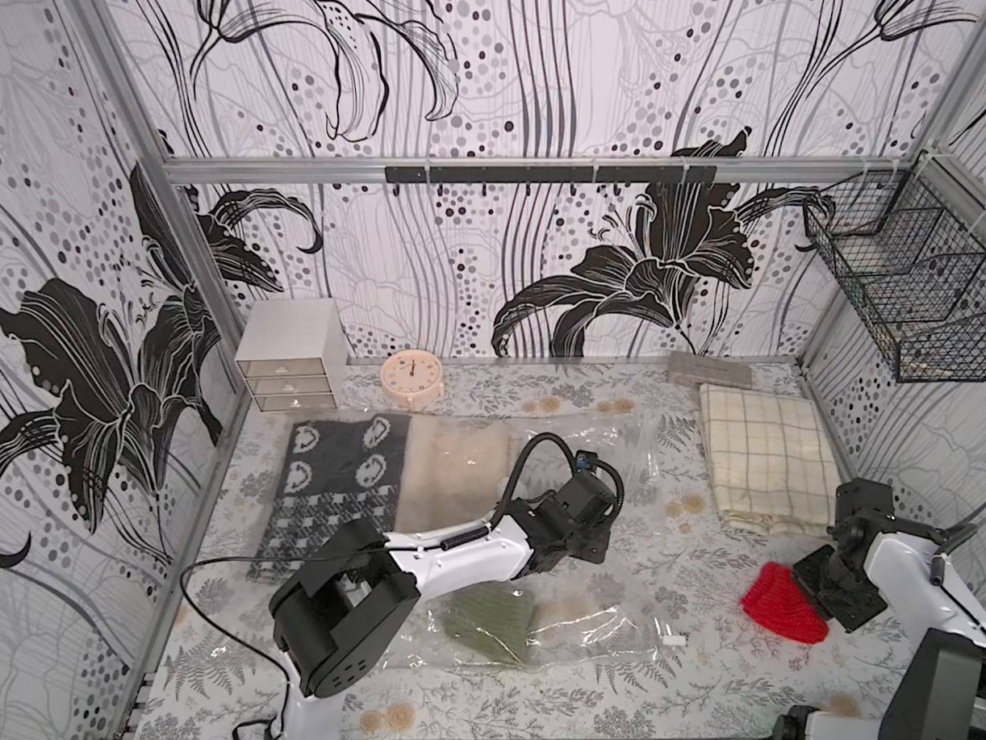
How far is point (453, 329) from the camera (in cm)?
122.7
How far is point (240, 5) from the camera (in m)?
0.772
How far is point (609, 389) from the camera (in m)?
1.192
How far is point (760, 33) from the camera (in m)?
0.807
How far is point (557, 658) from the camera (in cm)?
84.0
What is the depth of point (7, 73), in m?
0.659
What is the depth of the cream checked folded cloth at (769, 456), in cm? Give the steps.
Edges: (707, 464), (831, 448)
True span ≈ 22.7 cm
Span in the image = √((831 - 707)² + (464 - 448)²) = 125 px
Focal length ≈ 590 px
Depth = focal length · true span / span in the image = 590 · 22.7 / 125 = 107.1 cm
